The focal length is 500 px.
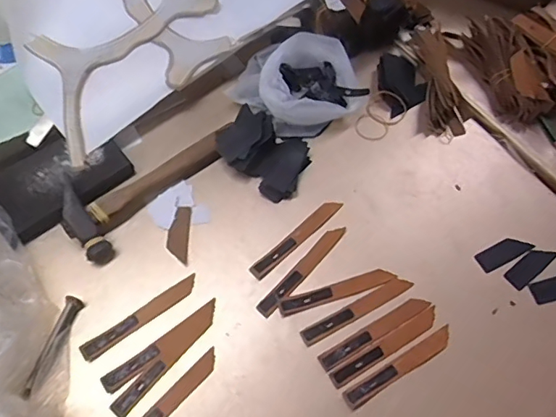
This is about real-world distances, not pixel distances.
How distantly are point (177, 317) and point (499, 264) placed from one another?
0.335m

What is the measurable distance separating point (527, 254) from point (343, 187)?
0.207m

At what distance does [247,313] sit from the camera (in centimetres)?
50.2

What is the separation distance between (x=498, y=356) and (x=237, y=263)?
272 millimetres

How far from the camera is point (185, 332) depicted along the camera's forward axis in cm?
49.5

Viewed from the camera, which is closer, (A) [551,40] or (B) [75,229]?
(B) [75,229]

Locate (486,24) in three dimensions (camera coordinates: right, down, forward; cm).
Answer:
(26.4, -23.4, 62.3)

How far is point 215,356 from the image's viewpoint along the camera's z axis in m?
0.484

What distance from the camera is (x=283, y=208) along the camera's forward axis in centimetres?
55.6

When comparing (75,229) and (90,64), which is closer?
(75,229)

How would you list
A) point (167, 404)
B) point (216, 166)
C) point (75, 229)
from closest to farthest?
1. point (167, 404)
2. point (75, 229)
3. point (216, 166)

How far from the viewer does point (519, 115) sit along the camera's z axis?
1.917 feet

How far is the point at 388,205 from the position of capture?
559 millimetres

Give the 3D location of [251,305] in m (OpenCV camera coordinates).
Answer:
(-0.026, 0.097, 0.507)

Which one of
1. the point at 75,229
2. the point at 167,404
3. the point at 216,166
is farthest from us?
the point at 216,166

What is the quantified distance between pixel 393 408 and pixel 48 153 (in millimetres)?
447

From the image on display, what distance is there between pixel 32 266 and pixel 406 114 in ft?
1.490

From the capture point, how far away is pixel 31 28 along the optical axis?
60.7 cm

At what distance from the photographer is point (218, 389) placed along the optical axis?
0.471 metres

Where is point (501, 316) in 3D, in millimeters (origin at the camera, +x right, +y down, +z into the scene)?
(225, 108, 497)

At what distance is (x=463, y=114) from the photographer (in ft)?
1.992

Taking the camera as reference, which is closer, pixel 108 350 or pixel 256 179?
pixel 108 350

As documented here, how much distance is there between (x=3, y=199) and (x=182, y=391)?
0.904 feet
